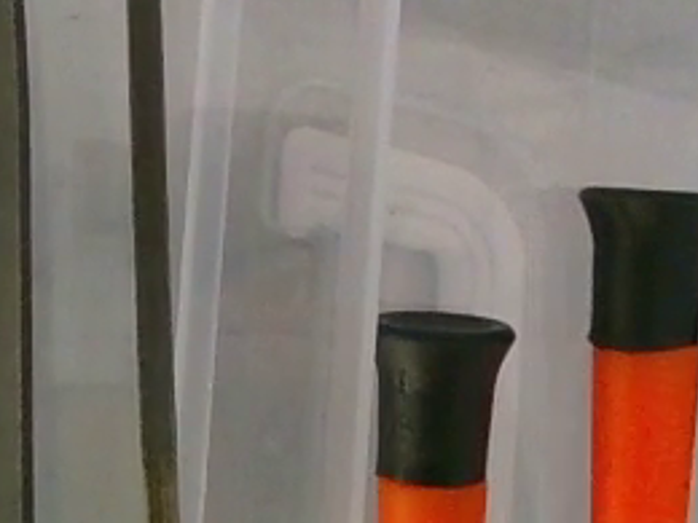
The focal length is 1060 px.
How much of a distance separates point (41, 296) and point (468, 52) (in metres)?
0.10

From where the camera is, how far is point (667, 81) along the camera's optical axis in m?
0.23

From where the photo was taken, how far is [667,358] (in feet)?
0.37

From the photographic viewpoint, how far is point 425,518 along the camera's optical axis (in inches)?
4.26

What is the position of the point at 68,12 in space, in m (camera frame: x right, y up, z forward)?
(-0.059, 0.052, 0.219)

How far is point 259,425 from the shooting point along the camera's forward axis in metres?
0.23

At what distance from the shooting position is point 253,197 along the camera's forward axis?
22.5 cm

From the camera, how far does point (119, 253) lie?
222 mm

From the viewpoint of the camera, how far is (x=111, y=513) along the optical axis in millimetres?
225

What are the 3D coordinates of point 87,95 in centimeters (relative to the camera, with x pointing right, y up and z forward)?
(-5.5, 3.5, 22.0)

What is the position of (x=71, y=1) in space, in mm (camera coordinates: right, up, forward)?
(-58, 55, 219)

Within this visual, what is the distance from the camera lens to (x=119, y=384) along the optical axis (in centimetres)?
22.4

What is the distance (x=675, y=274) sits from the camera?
111mm

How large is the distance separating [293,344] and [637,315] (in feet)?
0.40

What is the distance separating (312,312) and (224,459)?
0.04 metres
